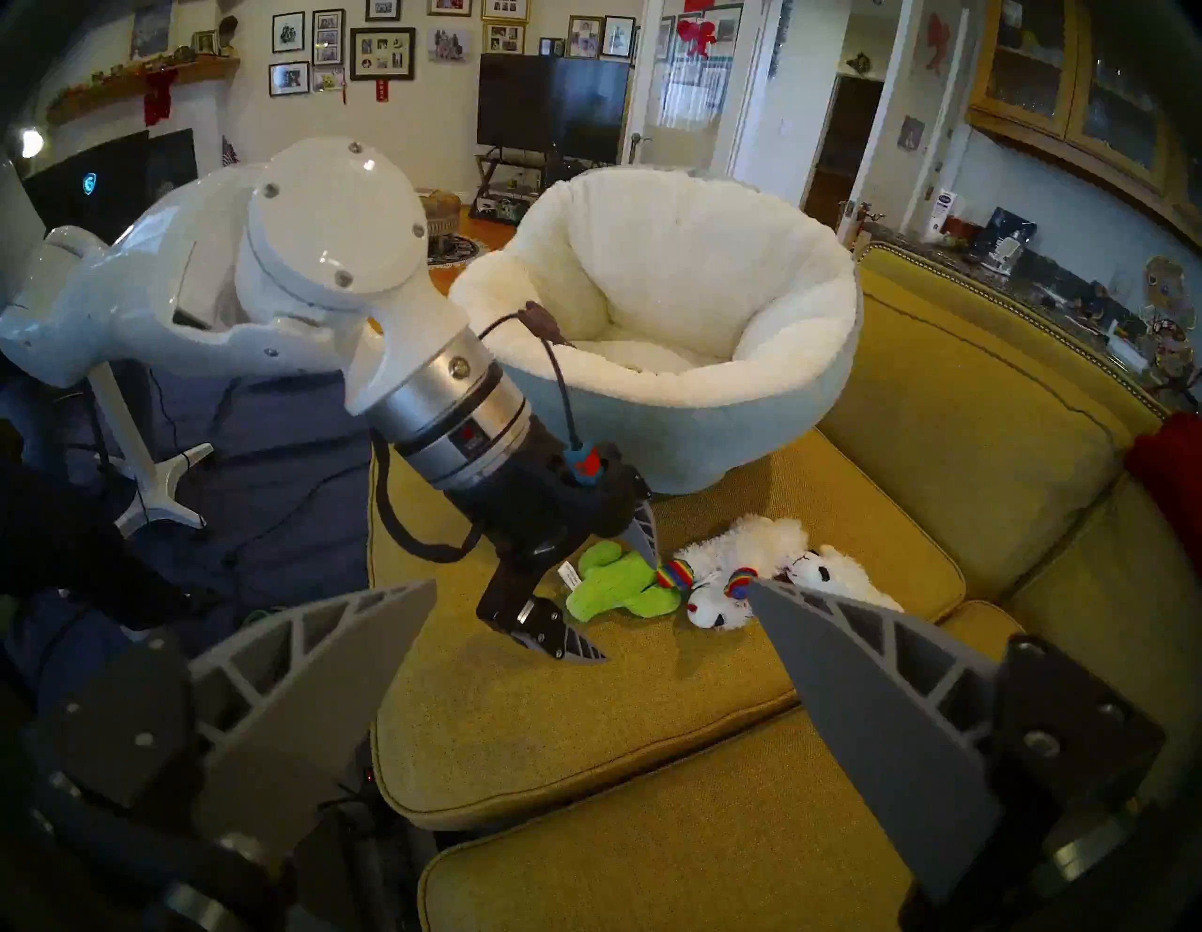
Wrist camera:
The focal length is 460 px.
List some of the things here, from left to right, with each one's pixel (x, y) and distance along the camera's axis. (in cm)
1. framed picture: [290, 78]; 321.2 cm
2. framed picture: [378, 53]; 339.2 cm
3. framed picture: [446, 43]; 353.8 cm
4. framed picture: [501, 37]; 365.8 cm
5. black flat-screen television: [575, 108]; 361.0 cm
6. framed picture: [584, 36]; 366.9 cm
7. green plush toy: [612, 579]; 41.7 cm
8. framed picture: [618, 32]; 355.1 cm
9. framed picture: [666, 38]; 284.3 cm
10. white fluffy pet bed: [710, 325]; 59.8 cm
11. framed picture: [726, 19]; 246.0 cm
12. yellow sofa: [969, 456]; 56.3 cm

